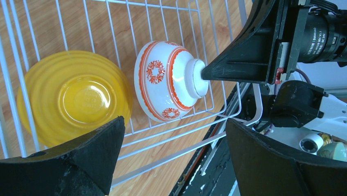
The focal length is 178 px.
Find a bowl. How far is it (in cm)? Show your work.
Pixel: (78, 100)
Opposite edges: (31, 106), (126, 79)
Apparent size = √((126 − 31)² + (106 − 79)²) = 99 px
True size ≈ 10.7 cm
Depth = focal length × true size ÷ apparent size = 178 × 10.7 ÷ 99 = 19.2 cm
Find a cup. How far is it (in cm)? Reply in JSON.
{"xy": [166, 80], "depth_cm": 20.0}
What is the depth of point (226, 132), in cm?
14.4
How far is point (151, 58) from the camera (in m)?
0.204
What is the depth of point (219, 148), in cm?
39.2
